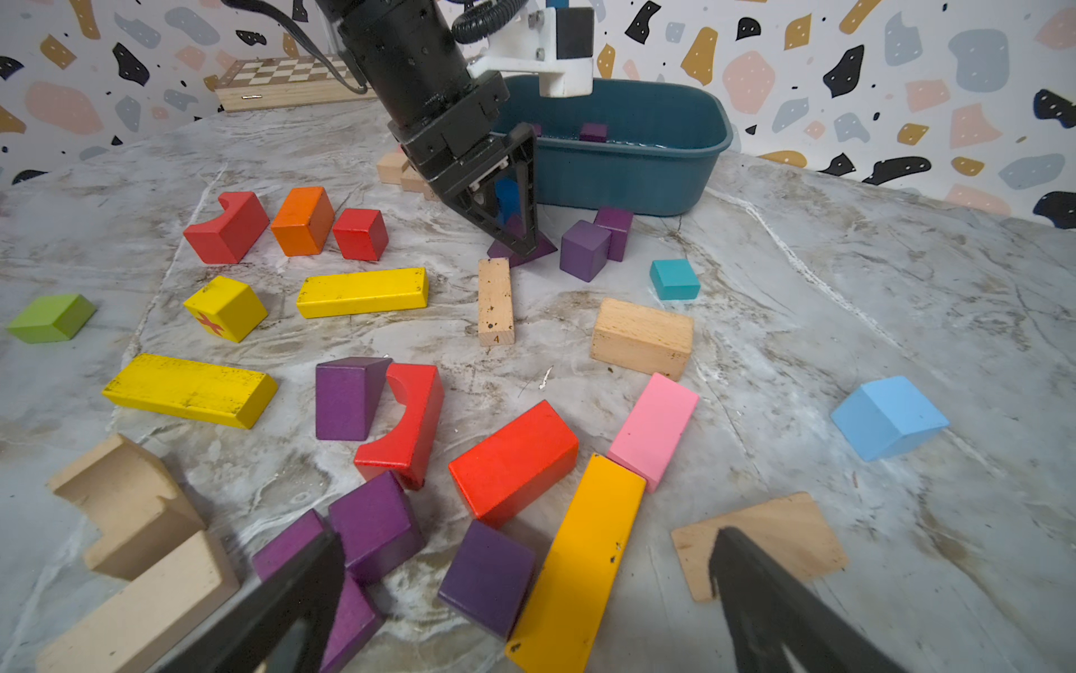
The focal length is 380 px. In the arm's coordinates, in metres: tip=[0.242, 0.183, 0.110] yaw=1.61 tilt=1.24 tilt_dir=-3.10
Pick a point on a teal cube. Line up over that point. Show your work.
Teal cube: at (675, 279)
Going straight down, the gripper lands at: (535, 618)
Offset right in the image: about 0.106 m
Offset up in the image: about 0.199 m
Image right, in the arm's axes = (cos(yaw), sin(yaw)) = (cos(1.61), sin(1.61)) = (-0.039, 0.999)
Image up, in the arm's axes = (-sin(yaw), cos(yaw)) = (-0.999, -0.039)
Move = offset right * image right + offset up * image up = 0.106 * (-0.039, 0.999) + 0.199 * (-0.999, -0.039) = (-0.203, 0.098) m
New position = tip + move = (0.242, 0.183) + (-0.203, 0.098) = (0.039, 0.281) m
Length of the move = sqrt((-0.203)^2 + 0.098^2) = 0.225 m
Lined up to begin with (within 0.02 m)? 0.225 >= 0.02, so no
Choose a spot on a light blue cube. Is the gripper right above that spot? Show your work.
Light blue cube: at (887, 415)
Going straight down, the gripper lands at: (535, 618)
Offset right in the image: about 0.182 m
Offset up in the image: about 0.080 m
Image right, in the arm's axes = (cos(yaw), sin(yaw)) = (cos(1.61), sin(1.61)) = (-0.039, 0.999)
Image up, in the arm's axes = (-sin(yaw), cos(yaw)) = (-0.999, -0.039)
Move = offset right * image right + offset up * image up = 0.182 * (-0.039, 0.999) + 0.080 * (-0.999, -0.039) = (-0.087, 0.179) m
New position = tip + move = (0.242, 0.183) + (-0.087, 0.179) = (0.155, 0.362) m
Length of the move = sqrt((-0.087)^2 + 0.179^2) = 0.199 m
Lined up (within 0.02 m)? 0.199 >= 0.02, so no
